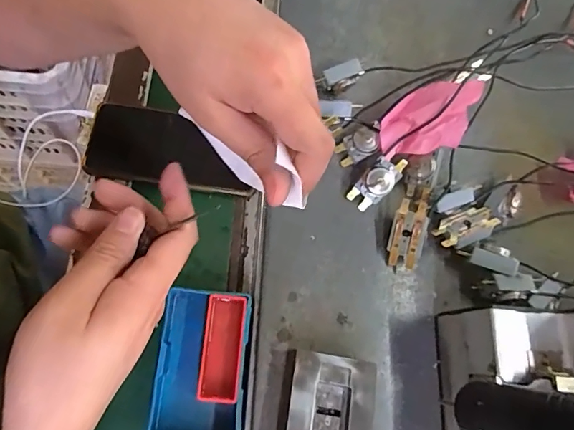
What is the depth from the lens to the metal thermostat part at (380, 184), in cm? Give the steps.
Edge pixels: (357, 208), (406, 159)
Physical size across the view ≈ 6.4 cm
Size in pixels = √((406 − 357)² + (208 − 159)²) = 69 px
Focal length ≈ 440 px
Distance from the camera = focal length × physical size ÷ size in pixels = 440 × 6.4 ÷ 69 = 40.8 cm
